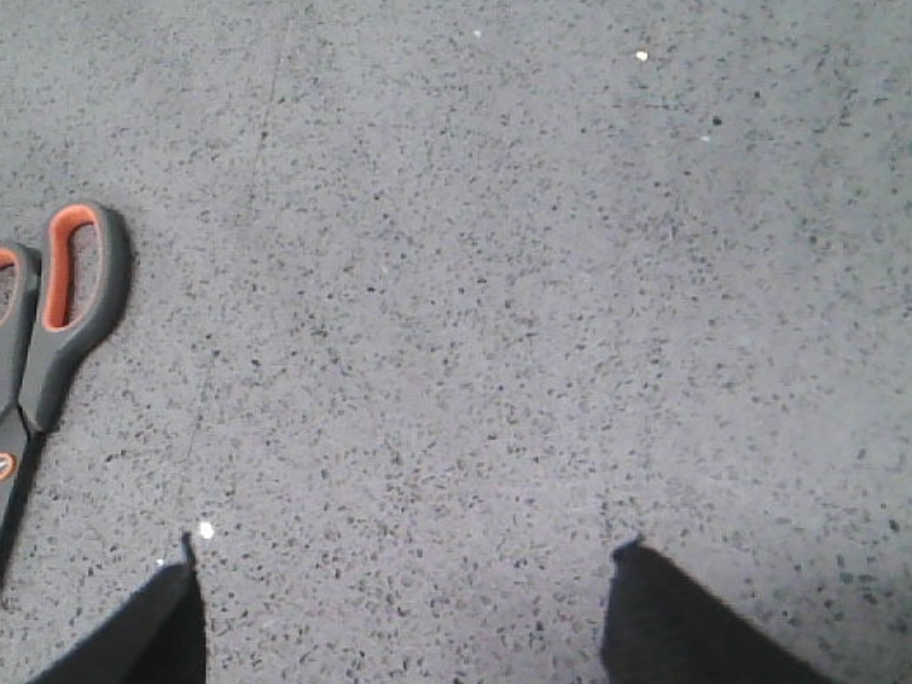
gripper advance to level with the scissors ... 214 millimeters
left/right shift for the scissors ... left: 141 millimeters
